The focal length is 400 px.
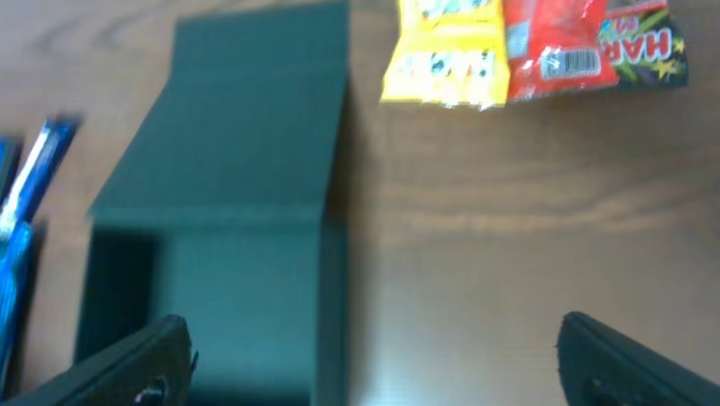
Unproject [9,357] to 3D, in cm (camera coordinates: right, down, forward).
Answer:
(-34.2, 15.0, 39.8)

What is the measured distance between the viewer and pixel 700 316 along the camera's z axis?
302mm

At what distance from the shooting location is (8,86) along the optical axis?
477mm

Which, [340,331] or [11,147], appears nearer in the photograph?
[340,331]

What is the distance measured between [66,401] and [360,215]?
310mm

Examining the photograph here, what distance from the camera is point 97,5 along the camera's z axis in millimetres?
477

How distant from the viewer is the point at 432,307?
1.121ft

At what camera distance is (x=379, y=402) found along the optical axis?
1.101 ft

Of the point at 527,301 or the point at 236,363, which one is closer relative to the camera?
the point at 527,301

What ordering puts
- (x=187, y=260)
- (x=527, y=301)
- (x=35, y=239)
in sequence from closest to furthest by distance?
(x=527, y=301) → (x=187, y=260) → (x=35, y=239)

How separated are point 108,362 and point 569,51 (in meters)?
0.36

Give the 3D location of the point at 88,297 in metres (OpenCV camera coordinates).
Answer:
(-0.214, 0.075, 0.320)

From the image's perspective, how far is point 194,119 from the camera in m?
0.39

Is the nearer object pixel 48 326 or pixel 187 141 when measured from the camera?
pixel 187 141

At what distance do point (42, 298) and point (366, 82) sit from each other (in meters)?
0.40

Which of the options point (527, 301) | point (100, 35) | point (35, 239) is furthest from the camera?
point (100, 35)

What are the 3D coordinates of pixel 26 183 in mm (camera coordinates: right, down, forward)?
(-348, -20, 423)

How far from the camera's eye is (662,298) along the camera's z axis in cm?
30.9

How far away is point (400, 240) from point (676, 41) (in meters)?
0.29

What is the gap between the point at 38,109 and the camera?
0.46 metres

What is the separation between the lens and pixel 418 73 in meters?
0.36

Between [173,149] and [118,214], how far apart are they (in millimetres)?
76

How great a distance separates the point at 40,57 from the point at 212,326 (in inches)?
15.31
